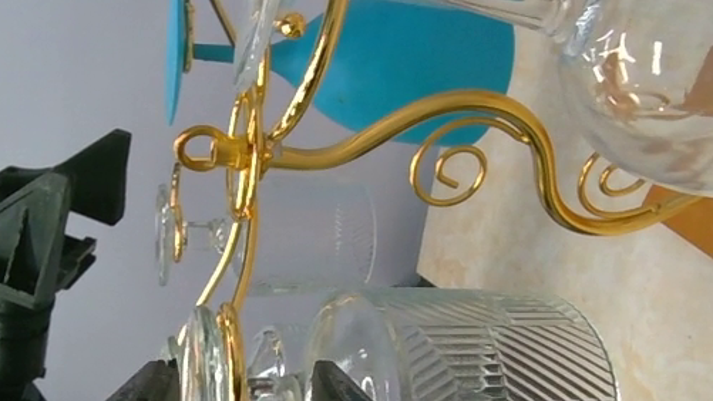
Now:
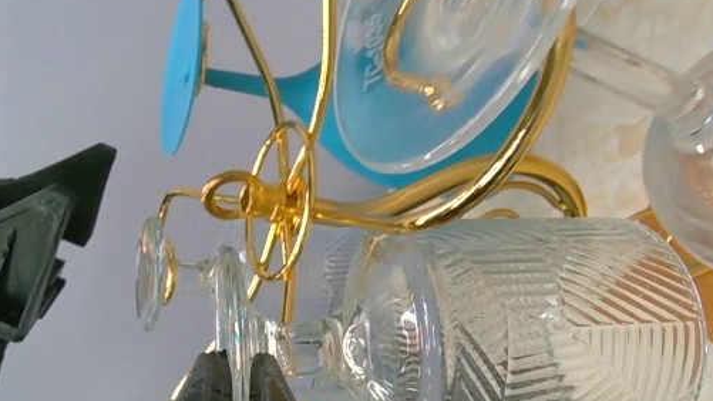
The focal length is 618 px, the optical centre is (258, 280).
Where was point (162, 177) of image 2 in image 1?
hidden
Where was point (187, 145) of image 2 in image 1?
hidden
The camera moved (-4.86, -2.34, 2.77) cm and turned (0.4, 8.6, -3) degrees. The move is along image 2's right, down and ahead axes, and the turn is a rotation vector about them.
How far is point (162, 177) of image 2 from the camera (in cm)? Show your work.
In image 1: hidden, so can't triangulate
Depth by eye ≈ 73.7 cm
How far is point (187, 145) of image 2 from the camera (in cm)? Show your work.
In image 1: hidden, so can't triangulate
Depth by eye ≈ 73.4 cm
